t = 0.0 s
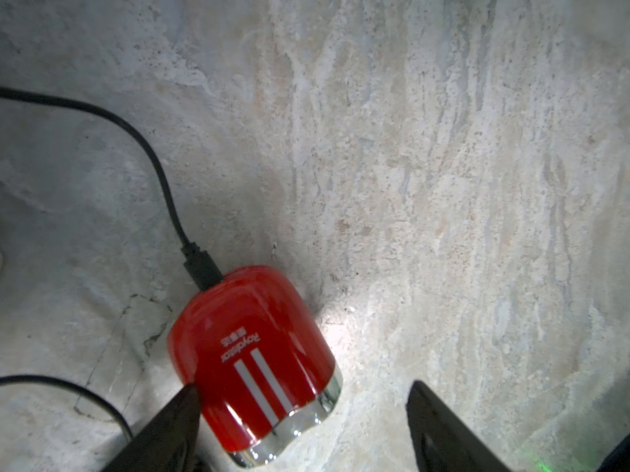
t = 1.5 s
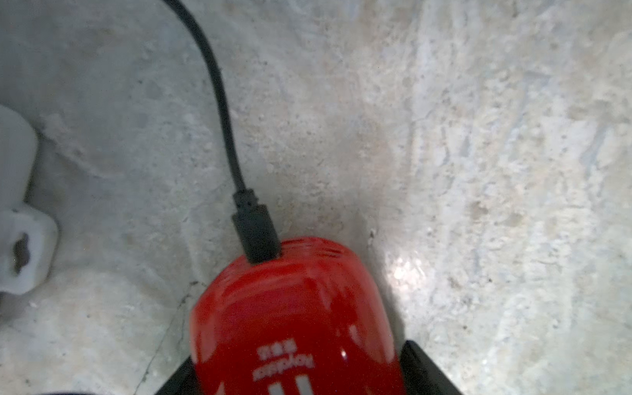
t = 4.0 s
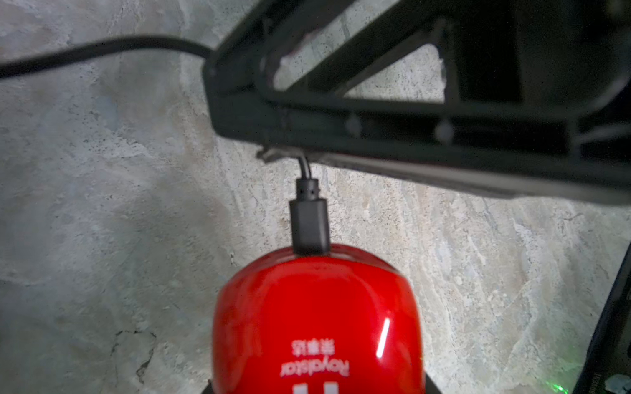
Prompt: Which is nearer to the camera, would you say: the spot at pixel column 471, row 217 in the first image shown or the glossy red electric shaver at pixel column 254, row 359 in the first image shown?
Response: The glossy red electric shaver at pixel column 254, row 359 in the first image shown

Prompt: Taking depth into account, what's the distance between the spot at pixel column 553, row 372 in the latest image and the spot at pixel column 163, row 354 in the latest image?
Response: 11.1 inches

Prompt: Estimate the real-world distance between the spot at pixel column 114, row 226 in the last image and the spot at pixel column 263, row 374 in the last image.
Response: 5.3 inches

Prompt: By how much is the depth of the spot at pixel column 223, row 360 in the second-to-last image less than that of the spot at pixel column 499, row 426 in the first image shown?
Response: 4.6 inches

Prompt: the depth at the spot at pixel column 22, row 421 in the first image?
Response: 4.1 inches

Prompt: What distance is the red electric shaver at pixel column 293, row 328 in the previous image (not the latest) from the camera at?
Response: 2.4 inches

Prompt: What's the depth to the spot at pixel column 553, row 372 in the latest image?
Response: 8.2 inches

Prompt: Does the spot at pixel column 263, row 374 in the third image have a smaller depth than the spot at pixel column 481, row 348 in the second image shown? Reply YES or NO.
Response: YES

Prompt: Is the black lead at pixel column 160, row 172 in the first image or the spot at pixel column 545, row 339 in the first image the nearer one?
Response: The black lead at pixel column 160, row 172 in the first image

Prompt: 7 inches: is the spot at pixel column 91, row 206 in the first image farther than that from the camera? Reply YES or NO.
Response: NO

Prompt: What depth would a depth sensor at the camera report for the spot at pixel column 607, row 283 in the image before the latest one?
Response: 3.9 inches

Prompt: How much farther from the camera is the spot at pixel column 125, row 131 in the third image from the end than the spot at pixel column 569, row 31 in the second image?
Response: 0.9 inches

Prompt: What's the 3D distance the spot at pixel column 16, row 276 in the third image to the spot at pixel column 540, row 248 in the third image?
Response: 13.9 inches

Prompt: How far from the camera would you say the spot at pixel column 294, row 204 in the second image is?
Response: 3.5 inches

